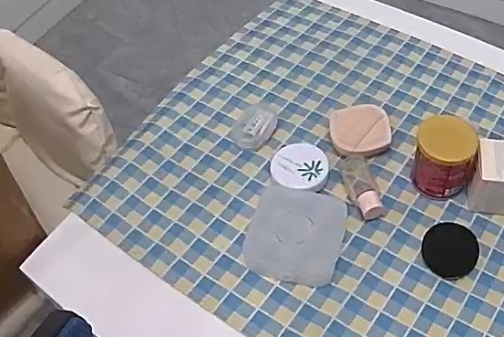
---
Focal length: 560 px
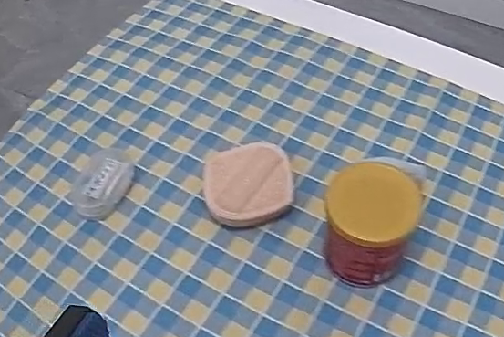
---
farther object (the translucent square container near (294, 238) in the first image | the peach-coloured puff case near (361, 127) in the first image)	The peach-coloured puff case.
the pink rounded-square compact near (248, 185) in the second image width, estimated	6 cm.
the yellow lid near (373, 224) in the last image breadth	6 cm.
